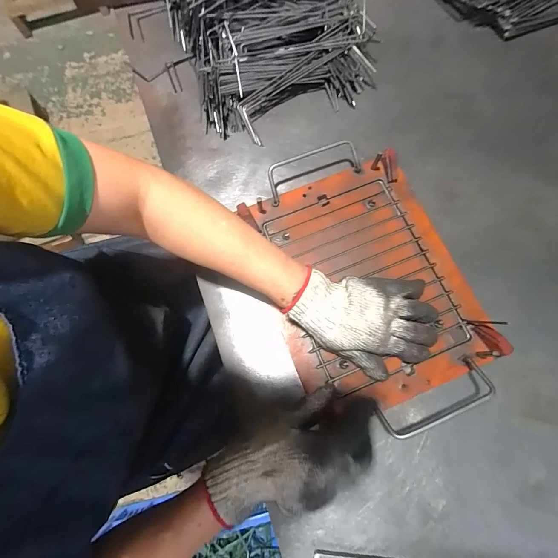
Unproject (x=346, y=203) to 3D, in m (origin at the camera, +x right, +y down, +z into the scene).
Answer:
(0.095, -0.106, 0.423)

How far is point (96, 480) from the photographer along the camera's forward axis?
0.236 meters

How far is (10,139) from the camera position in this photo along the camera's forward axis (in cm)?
19.4

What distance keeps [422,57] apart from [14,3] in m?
1.982

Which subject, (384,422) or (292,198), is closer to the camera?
(384,422)

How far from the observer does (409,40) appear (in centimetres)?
53.0

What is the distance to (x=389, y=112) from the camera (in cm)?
48.4

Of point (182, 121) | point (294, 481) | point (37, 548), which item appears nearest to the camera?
point (37, 548)

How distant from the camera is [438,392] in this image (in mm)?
376

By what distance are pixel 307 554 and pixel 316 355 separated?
21.1cm

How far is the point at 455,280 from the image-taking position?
39.5 cm

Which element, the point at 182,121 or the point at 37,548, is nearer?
the point at 37,548

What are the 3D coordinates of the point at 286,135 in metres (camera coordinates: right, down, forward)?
(0.011, -0.224, 0.467)

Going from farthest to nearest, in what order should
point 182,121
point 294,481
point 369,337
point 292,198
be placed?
point 182,121
point 292,198
point 369,337
point 294,481

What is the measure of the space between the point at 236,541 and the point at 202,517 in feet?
2.746

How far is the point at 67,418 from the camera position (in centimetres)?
22.2

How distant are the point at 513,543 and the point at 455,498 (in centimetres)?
6.8

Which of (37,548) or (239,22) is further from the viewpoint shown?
(239,22)

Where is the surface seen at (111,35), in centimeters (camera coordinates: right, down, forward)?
(-81.1, -118.1, 144.9)

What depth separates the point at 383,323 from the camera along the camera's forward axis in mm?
317

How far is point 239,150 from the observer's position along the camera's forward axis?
1.507 ft

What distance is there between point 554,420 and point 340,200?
379 millimetres

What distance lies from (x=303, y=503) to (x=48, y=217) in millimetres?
303
